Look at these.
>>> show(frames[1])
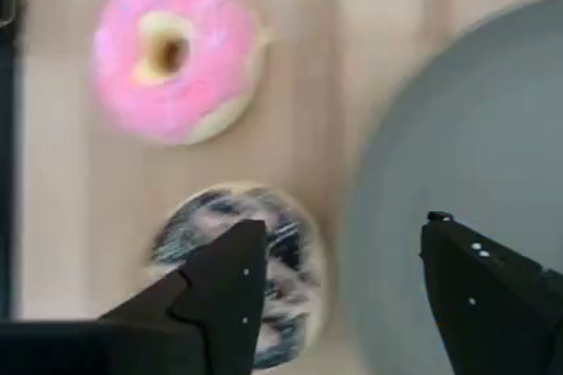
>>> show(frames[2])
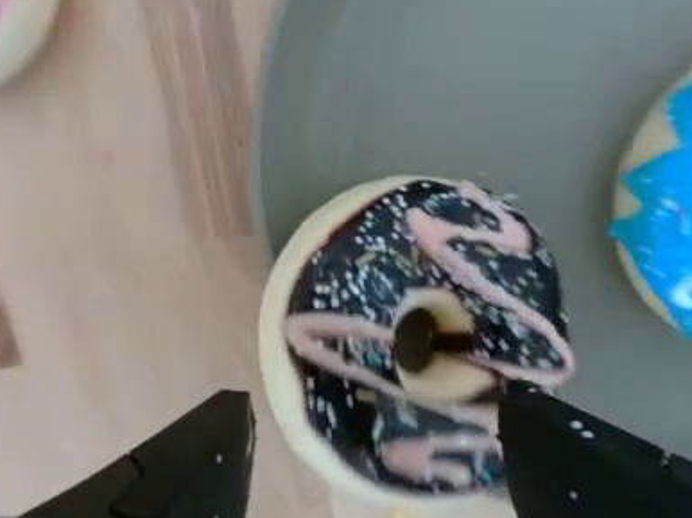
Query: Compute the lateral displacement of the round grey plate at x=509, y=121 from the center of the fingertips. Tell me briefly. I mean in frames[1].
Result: My estimate is 7.6 cm to the right.
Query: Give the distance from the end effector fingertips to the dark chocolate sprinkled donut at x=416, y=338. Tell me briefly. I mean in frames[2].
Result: Around 2.9 cm, I'd say.
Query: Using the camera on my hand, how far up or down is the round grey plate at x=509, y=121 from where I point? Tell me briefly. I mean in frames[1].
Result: That's 0.2 cm up, gripper frame.
